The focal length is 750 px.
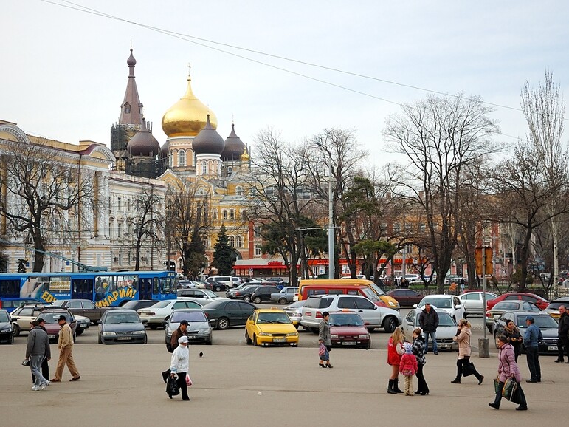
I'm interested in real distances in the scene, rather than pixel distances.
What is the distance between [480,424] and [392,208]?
188 ft

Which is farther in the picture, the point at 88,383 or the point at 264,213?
the point at 264,213

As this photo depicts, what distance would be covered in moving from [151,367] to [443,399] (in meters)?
8.70

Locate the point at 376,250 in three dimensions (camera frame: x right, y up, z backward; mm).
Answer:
(6909, -2813, -56170)

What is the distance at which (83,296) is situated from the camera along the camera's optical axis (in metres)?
46.5

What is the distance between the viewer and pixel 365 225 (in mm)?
65074

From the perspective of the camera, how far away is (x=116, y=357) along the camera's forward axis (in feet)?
75.0

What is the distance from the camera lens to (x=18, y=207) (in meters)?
65.9

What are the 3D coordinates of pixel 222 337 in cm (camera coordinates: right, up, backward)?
(-249, -497, -3002)

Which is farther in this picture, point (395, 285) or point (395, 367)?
point (395, 285)

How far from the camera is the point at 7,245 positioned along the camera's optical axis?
6857 centimetres

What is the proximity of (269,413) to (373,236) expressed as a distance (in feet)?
167

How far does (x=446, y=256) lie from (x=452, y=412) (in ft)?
141

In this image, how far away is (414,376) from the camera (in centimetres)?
1828

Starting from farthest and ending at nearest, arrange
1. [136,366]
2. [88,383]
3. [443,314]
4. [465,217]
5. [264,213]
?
[264,213]
[465,217]
[443,314]
[136,366]
[88,383]

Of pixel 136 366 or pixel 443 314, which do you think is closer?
pixel 136 366

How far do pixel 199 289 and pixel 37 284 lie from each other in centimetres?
1029

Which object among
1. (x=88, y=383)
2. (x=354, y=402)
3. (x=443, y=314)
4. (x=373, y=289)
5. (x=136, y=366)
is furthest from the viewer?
(x=373, y=289)

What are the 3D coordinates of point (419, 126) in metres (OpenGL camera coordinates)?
(9.83, 6.31, -54.12)

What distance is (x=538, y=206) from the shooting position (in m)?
41.4

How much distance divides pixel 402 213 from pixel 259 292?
16.2m

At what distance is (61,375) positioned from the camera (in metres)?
17.8

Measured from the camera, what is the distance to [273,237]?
7109cm
